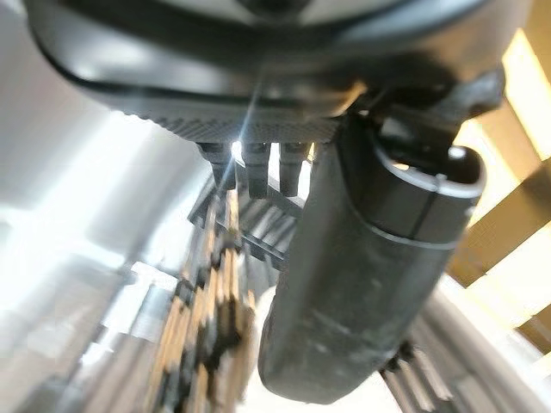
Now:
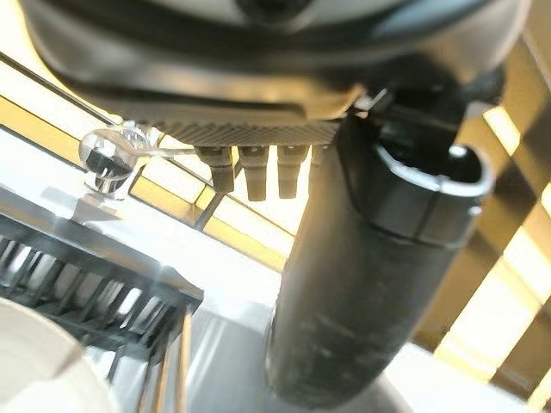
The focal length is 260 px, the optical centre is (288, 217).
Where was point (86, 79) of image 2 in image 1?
on the gripper
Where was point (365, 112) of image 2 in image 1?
on the gripper
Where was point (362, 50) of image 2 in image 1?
on the gripper
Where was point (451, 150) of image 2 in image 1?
on the gripper
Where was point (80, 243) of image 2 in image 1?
hidden
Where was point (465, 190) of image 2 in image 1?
on the gripper
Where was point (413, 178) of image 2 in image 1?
on the gripper
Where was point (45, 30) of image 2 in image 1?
on the gripper
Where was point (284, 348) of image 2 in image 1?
on the gripper
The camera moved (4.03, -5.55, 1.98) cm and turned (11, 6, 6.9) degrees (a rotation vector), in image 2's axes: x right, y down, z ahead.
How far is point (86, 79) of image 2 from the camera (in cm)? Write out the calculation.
Same point in image 1: it moves with the camera, so can't triangulate
Depth by eye ~ 4.8 cm
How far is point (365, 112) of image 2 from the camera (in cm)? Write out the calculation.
Same point in image 1: it moves with the camera, so can't triangulate
Depth by eye ~ 5.6 cm
